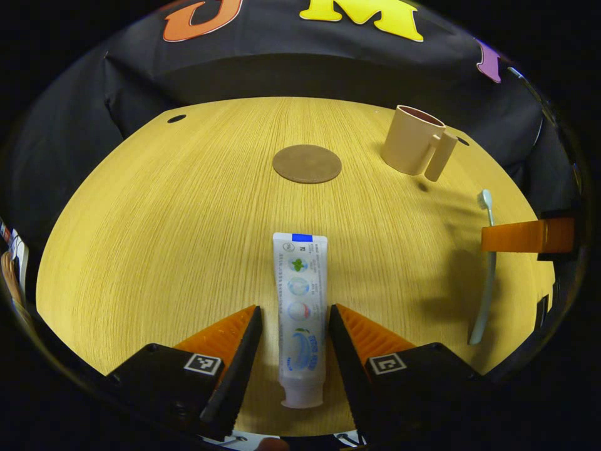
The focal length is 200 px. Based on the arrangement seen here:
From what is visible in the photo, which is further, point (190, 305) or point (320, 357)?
point (190, 305)

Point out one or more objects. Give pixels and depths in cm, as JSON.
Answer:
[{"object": "coaster", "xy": [307, 165], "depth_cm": 24.6}, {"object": "toothpaste", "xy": [301, 314], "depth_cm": 12.5}, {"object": "cup", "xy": [412, 139], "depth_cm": 20.5}]

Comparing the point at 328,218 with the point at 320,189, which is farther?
the point at 320,189

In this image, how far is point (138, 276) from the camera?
0.146m

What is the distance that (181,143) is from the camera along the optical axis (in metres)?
0.286

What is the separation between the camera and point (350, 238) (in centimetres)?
18.5

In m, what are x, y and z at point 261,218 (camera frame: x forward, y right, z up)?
(0.195, -0.038, 0.008)

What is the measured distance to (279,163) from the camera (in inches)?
9.69

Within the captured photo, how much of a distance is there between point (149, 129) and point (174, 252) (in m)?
0.434

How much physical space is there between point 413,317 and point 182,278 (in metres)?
0.211

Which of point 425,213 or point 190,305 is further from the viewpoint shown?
point 425,213

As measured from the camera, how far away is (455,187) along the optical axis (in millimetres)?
251

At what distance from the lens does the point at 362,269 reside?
167mm

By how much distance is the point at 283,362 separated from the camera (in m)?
0.106

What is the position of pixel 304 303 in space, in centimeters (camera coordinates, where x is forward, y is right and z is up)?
(12.9, 0.3, -6.1)

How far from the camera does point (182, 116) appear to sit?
1.215 ft

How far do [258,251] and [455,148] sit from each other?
1.697 feet

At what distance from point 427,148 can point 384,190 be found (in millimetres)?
93
